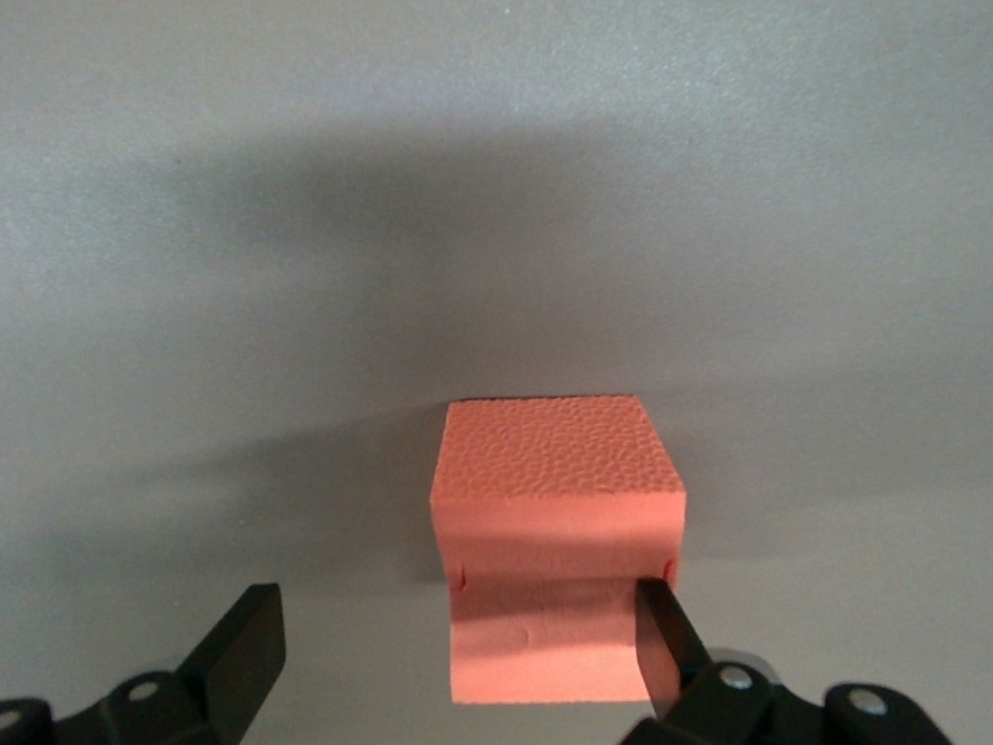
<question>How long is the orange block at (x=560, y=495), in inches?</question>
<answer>Around 3.4 inches</answer>
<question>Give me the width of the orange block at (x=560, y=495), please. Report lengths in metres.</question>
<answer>Around 0.058 metres</answer>
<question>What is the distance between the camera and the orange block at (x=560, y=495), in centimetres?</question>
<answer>Around 14.5 centimetres</answer>
